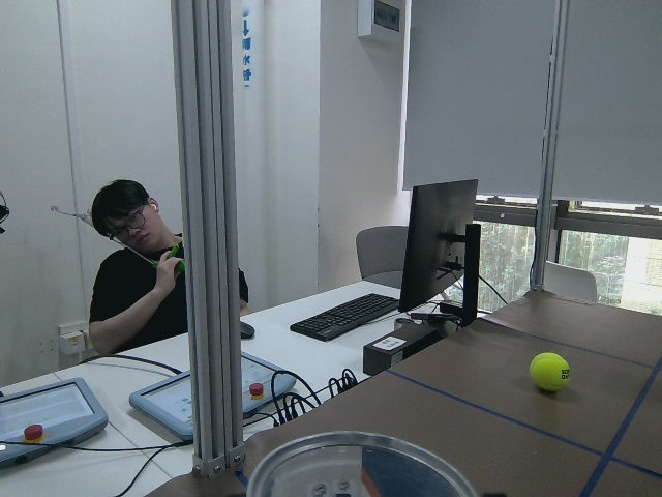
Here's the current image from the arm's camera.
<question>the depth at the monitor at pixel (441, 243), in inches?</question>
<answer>51.4 inches</answer>
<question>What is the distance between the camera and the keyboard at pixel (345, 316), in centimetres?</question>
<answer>150.7 centimetres</answer>
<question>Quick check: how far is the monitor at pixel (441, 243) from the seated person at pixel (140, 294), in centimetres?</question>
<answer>95.6 centimetres</answer>
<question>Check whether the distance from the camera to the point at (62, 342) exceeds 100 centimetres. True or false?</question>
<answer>true</answer>
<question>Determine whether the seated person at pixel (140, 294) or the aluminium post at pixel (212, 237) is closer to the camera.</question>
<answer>the aluminium post</answer>
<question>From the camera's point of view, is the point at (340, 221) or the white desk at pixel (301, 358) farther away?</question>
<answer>the point at (340, 221)</answer>
